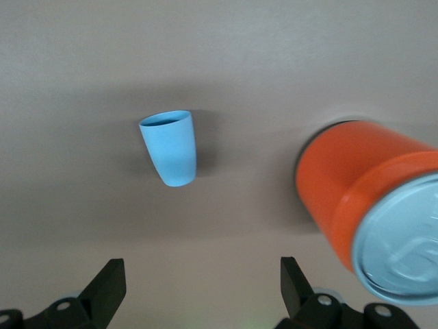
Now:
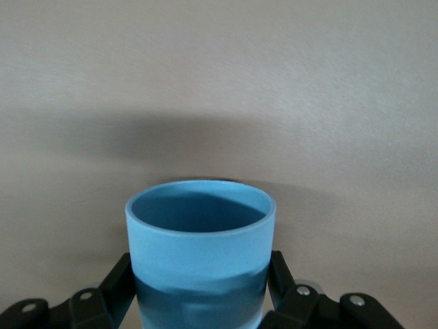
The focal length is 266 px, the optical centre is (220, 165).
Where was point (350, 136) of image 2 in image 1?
[217, 76]
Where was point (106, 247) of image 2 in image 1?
[122, 148]
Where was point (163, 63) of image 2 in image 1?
[129, 58]
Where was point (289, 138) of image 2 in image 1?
[191, 82]
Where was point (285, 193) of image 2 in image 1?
[195, 107]
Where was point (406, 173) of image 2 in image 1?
[245, 89]
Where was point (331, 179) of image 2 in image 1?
[214, 97]
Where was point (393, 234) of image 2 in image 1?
[247, 117]
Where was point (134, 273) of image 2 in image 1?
on the gripper
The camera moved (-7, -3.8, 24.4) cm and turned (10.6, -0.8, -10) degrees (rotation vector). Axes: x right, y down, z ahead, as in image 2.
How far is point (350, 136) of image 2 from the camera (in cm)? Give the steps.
In image 1: (217, 76)
Lens distortion: small
Without the rotation = (217, 76) rotated by (-10.6, 0.8, 10) degrees = (231, 129)
Disparity in x = 231 - 350 = -119 px
Pixels from centre = 231 - 220 = 11 px
Depth = (focal length · move right - pixels from centre · move ahead) / disparity = (266 · (-7) - 11 · 24.4) / (-119) = (-1862 - 268.4) / (-119) = -2130.4 / (-119) = 17.9 cm
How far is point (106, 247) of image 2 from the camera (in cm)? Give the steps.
In image 1: (122, 148)
Lens distortion: small
Without the rotation = (122, 148) rotated by (-10.6, 0.8, 10) degrees = (126, 181)
Disparity in y = 181 - 247 = -66 px
Pixels from centre = 181 - 165 = 16 px
Depth = (focal length · move down - pixels from centre · move ahead) / disparity = (266 · (-3.8) - 16 · 24.4) / (-66) = (-1010.8 - 390.4) / (-66) = -1401.2 / (-66) = 21.2 cm
